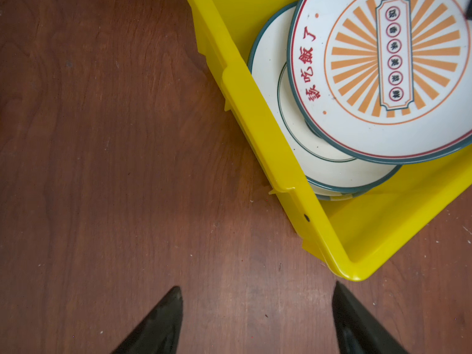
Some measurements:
Horizontally speaking, is the yellow plastic bin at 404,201 right of the tool tip? yes
Tell me the horizontal and vertical moves to align the end effector with the plate at 407,78. [millimetres] 141 millimeters right and 78 millimeters up
Compute the distance along the gripper's forward axis from the finger tips to the plate at 407,78. [millimetres] around 149 millimeters
